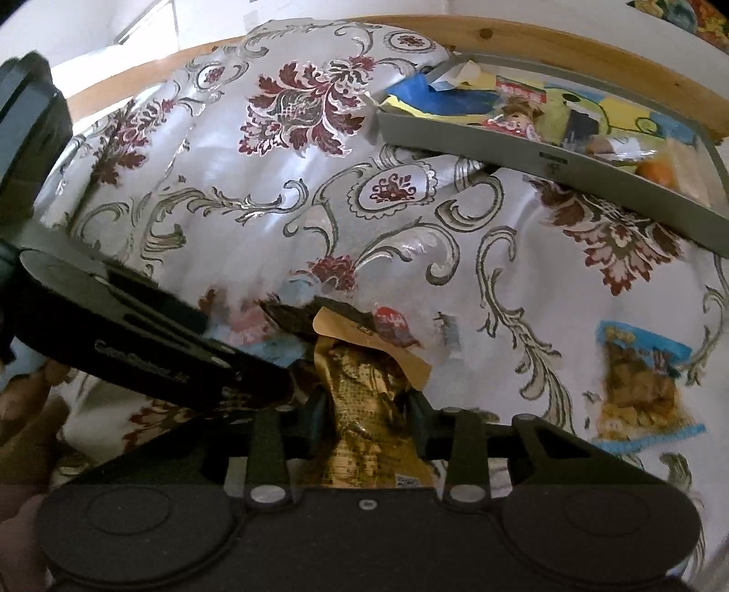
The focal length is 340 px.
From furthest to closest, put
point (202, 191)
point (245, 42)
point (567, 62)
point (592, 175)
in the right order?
point (245, 42) → point (567, 62) → point (202, 191) → point (592, 175)

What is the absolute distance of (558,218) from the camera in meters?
0.217

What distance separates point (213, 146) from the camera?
11.66 inches

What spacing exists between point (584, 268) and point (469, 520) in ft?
0.688

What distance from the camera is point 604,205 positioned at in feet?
0.682

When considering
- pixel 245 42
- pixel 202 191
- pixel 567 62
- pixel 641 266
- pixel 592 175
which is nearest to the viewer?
pixel 641 266

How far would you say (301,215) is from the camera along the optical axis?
0.291 m

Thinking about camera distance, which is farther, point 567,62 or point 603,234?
point 567,62

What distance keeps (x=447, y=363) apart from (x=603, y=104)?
405mm

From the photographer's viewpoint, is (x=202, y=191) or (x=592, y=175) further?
(x=202, y=191)

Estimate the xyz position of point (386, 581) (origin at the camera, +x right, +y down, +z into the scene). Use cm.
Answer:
(0.2, 3.7, 3.7)

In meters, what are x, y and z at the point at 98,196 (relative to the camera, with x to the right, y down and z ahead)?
(-0.290, -0.126, 0.264)

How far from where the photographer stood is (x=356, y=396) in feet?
0.430

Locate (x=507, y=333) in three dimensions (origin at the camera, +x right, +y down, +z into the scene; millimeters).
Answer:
(89, 12, 206)

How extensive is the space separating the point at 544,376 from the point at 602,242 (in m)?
0.108

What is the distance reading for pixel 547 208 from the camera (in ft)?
0.736

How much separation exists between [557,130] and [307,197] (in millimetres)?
272

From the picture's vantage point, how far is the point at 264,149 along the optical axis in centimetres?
31.6

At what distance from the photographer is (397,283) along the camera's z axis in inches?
9.00

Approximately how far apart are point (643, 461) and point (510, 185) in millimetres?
214

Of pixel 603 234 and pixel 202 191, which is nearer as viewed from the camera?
pixel 603 234

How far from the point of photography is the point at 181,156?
0.908 ft

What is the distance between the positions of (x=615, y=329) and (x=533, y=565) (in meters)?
0.200
